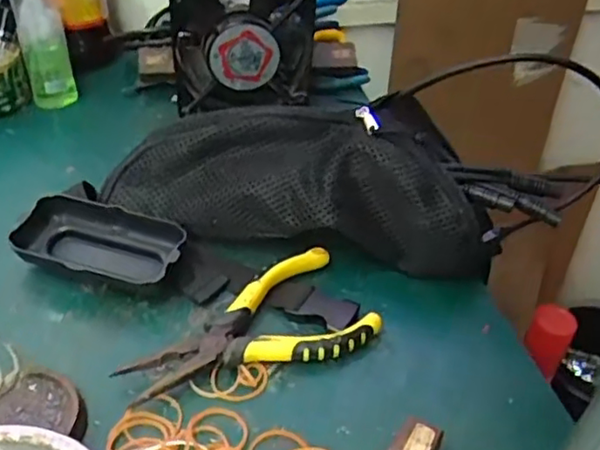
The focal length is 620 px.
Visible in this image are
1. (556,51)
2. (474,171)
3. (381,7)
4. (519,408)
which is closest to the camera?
(519,408)

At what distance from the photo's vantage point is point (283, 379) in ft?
1.157

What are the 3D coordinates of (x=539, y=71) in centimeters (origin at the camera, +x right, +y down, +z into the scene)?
(31.7, -20.2, 81.7)

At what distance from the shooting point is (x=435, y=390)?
1.177 ft

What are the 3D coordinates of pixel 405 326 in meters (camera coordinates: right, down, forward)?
(0.066, 0.064, 0.389)

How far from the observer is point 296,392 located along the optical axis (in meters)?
0.348

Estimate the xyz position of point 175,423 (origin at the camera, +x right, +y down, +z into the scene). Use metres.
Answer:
(-0.066, 0.105, 0.328)

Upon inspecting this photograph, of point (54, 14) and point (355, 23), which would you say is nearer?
point (54, 14)

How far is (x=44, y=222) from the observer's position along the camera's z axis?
1.376 feet

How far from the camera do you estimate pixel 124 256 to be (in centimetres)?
41.7

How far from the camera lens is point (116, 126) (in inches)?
21.53

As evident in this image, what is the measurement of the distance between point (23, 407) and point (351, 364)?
0.182 meters

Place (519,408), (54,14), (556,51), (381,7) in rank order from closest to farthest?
(519,408)
(54,14)
(381,7)
(556,51)

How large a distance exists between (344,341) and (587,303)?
38.99 inches

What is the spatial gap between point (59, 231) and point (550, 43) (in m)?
0.678

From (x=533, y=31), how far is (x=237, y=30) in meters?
0.458

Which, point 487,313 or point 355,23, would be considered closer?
point 487,313

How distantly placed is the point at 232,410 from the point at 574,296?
1007mm

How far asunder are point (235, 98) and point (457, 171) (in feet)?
0.768

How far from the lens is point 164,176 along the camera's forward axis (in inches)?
16.41

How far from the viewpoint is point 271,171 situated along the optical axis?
0.407 m

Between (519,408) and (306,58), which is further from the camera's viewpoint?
(306,58)

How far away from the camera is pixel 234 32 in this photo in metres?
0.502
